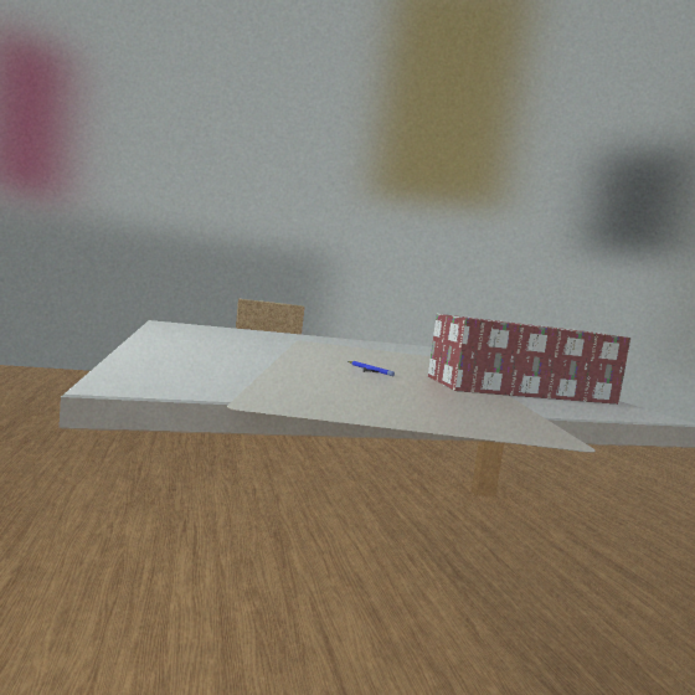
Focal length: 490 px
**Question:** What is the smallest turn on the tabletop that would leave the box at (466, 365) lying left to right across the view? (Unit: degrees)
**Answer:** 12

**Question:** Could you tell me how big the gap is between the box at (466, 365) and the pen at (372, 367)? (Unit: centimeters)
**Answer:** 5.8

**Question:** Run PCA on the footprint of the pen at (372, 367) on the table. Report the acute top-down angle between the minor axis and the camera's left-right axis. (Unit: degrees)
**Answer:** 43

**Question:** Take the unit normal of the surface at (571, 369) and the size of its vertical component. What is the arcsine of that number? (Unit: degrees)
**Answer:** 0

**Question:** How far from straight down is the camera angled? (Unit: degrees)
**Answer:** 84

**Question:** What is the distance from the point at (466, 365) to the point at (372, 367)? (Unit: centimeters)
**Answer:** 14.4

